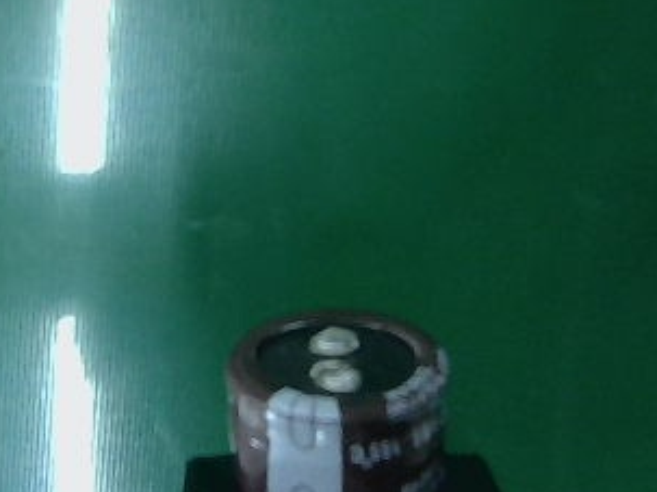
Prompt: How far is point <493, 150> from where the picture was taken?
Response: 182 mm

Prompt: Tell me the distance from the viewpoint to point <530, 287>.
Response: 190 mm

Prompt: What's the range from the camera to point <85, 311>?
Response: 192 mm

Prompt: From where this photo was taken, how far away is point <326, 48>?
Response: 177 mm

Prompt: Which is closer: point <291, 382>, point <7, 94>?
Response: Point <291, 382>

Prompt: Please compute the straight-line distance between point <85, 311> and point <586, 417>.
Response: 97 mm

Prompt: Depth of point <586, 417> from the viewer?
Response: 197 mm

